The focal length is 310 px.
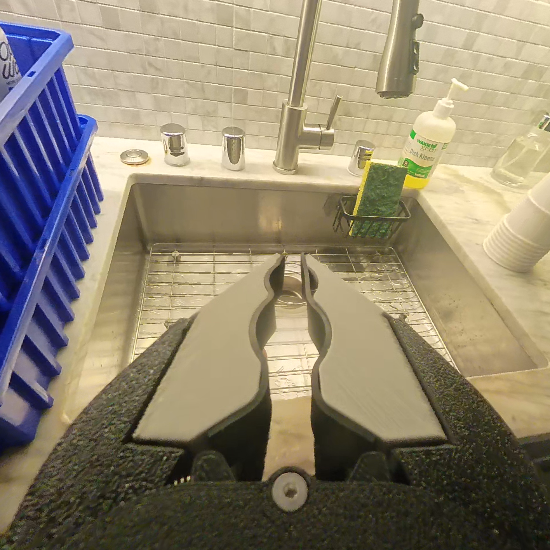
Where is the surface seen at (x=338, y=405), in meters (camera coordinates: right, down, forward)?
(0.015, 0.030, 0.068)

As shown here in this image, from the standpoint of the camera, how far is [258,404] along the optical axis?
2.74 inches

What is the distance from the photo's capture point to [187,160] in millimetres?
606

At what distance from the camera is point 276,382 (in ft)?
1.68

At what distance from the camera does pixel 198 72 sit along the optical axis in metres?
0.58

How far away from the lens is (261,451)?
10.77 inches

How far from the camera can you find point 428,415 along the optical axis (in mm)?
64

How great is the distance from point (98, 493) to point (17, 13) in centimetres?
69.5

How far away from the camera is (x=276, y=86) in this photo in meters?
0.61

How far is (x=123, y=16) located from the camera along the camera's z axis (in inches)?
20.44

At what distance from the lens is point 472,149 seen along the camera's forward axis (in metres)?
0.75

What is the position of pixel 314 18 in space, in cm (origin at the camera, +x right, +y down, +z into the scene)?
(6.2, -36.8, 47.3)

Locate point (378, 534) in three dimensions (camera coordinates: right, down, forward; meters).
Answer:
(0.016, 0.039, 0.043)
